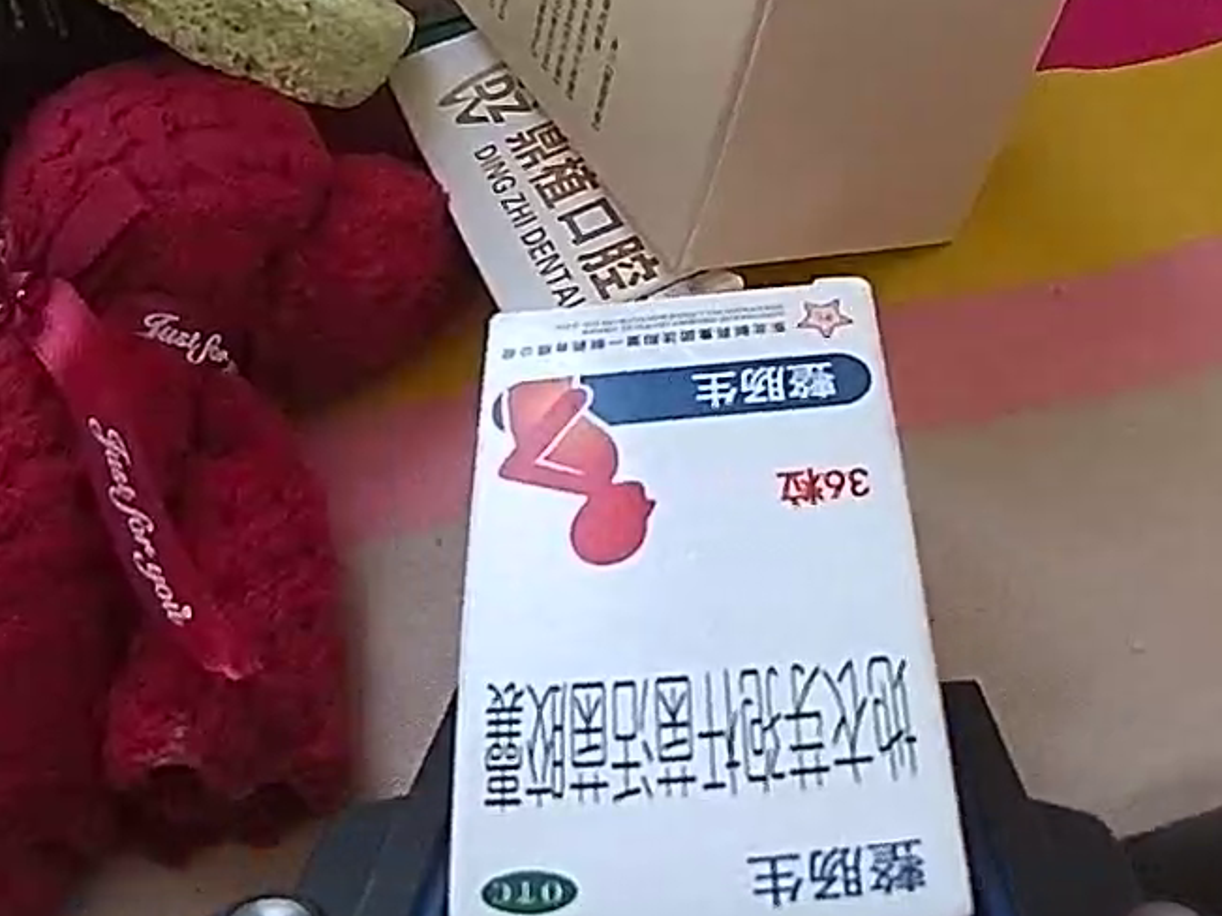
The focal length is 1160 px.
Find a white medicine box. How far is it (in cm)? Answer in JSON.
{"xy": [704, 646], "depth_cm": 9.4}
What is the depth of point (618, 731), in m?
0.091
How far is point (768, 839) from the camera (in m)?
0.085
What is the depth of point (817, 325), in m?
0.112
